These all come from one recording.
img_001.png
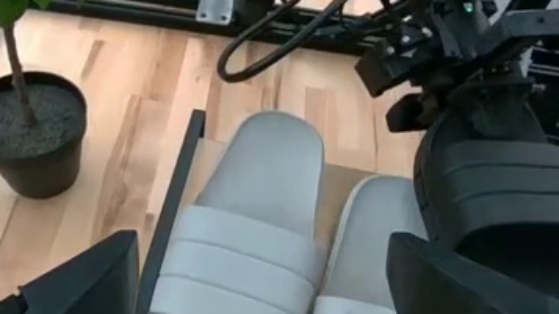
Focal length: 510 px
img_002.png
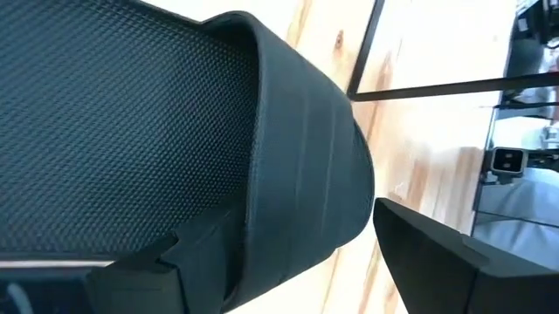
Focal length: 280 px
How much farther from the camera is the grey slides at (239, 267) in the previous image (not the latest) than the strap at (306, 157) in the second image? 19.9 cm.
